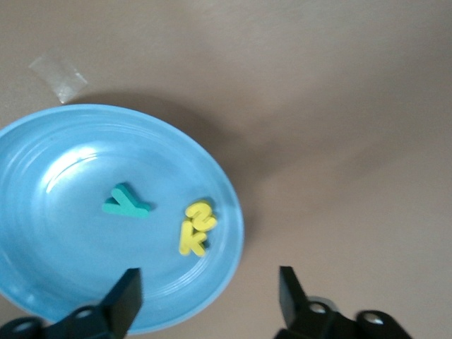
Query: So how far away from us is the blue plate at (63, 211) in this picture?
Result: 213 mm
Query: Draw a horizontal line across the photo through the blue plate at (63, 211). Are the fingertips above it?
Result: No
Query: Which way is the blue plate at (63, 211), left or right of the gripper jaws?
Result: Left
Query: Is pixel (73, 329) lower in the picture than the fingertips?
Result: Yes
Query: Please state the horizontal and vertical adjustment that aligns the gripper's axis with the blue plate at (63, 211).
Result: 119 mm to the left and 27 mm up
